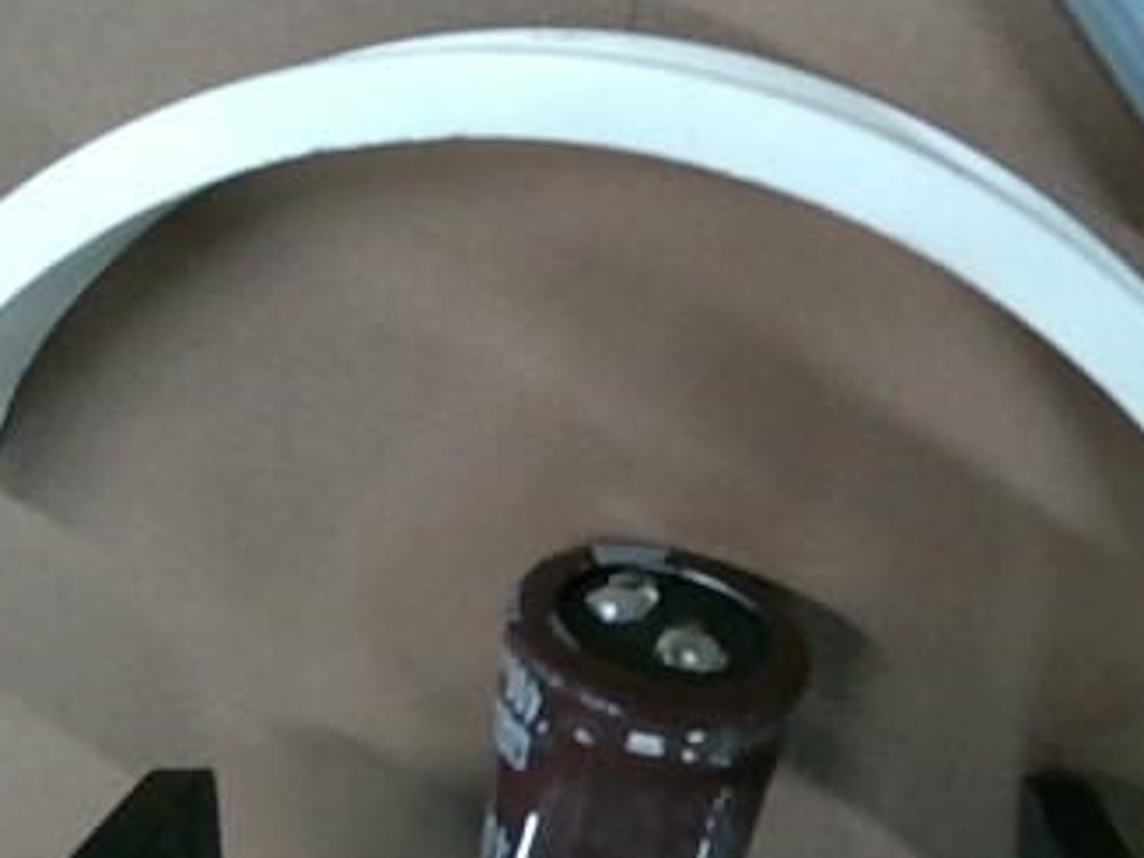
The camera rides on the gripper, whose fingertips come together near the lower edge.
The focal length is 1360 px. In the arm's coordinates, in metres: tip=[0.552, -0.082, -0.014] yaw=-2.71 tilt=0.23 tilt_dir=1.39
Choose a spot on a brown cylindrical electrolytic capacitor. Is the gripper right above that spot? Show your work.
Brown cylindrical electrolytic capacitor: pixel (617, 852)
Where the gripper would land: (618, 850)
Error right in the image ~ 0.007 m
Error up in the image ~ 0.024 m
Image right, in the arm's axes = (cos(yaw), sin(yaw)) = (cos(-2.71), sin(-2.71)) = (-0.908, -0.418)
Image up, in the arm's axes = (-sin(yaw), cos(yaw)) = (0.418, -0.908)
Move = error right * image right + error up * image up = 0.007 * (-0.908, -0.418) + 0.024 * (0.418, -0.908) = (0.004, -0.025) m
Target = tip + move = (0.552, -0.082) + (0.004, -0.025) = (0.556, -0.107) m
Distance to move = sqrt(0.004**2 + (-0.025)**2) = 0.025 m
Lined up (within 0.02 m)? 0.025 >= 0.02, so no
